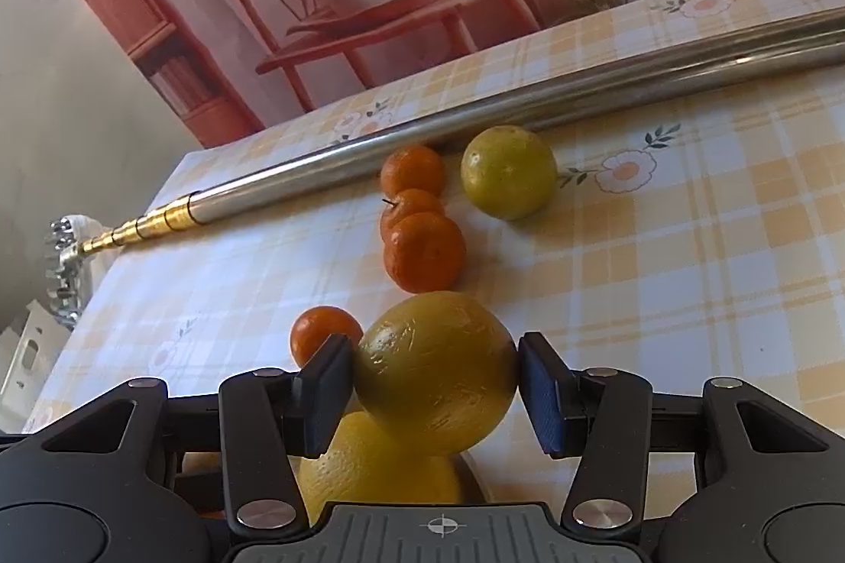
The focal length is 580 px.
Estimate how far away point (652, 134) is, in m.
0.282
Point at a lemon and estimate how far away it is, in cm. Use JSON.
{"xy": [367, 467], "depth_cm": 15.7}
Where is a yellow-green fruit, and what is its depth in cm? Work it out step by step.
Pixel: (434, 367)
Edges: (382, 426), (493, 315)
Span in the image = √((493 - 382)² + (426 - 315)²) = 157 px
Real span ≈ 3.8 cm
Depth = focal length · real span / span in the image = 580 · 3.8 / 157 = 14.0 cm
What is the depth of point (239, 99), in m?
0.973
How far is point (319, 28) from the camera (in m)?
0.826
